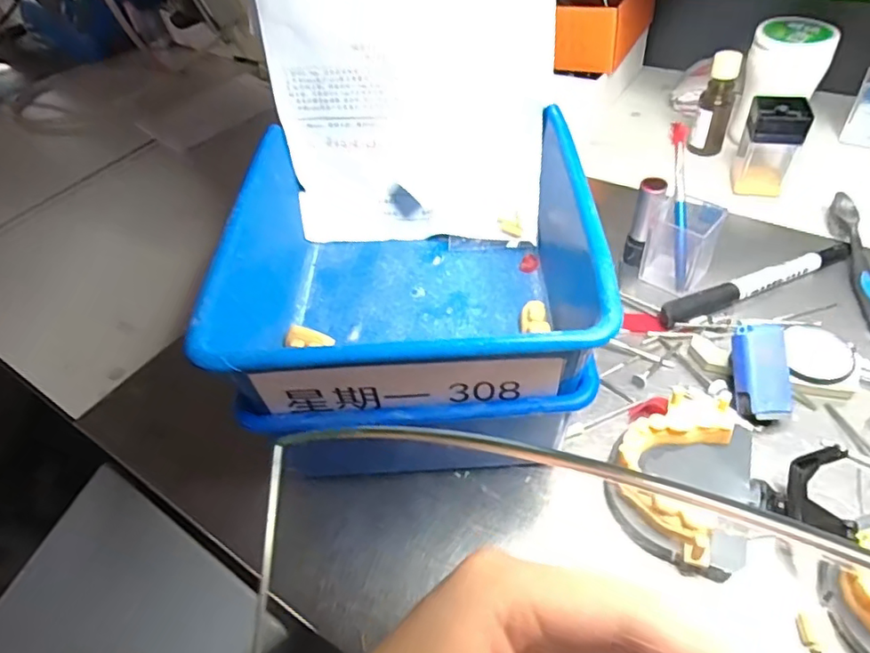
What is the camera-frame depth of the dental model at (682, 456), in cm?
25.7
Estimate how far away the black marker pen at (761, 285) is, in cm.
34.5
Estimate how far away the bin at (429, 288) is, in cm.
27.4
